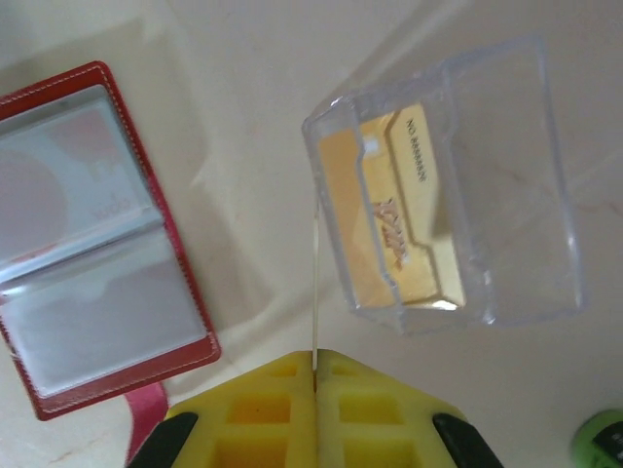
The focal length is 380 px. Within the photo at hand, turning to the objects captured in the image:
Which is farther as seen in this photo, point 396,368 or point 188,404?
point 396,368

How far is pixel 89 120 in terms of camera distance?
17.7cm

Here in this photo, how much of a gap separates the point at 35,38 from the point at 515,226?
0.26m

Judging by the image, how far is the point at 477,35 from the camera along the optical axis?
0.19m

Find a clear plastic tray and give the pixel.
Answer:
(516,176)

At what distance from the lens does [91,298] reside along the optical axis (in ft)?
0.62

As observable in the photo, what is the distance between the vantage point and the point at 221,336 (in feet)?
0.67

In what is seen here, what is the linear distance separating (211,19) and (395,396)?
0.609 ft

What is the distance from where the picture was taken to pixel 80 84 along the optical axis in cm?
18.0

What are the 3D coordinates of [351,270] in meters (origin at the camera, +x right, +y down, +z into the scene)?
(0.022, 0.019, 0.199)

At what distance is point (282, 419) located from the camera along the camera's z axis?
0.07 metres

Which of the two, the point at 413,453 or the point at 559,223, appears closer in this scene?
the point at 413,453

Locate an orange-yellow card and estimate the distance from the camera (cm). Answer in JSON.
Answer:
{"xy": [389, 223], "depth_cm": 17.0}

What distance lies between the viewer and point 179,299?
0.19 m

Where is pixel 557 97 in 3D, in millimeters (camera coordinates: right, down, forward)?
(125, -69, 192)

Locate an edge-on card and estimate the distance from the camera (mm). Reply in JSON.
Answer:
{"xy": [314, 283], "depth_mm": 200}

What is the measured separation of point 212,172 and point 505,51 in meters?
0.16

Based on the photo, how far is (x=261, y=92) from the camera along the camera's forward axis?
188 mm

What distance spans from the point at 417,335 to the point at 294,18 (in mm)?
173
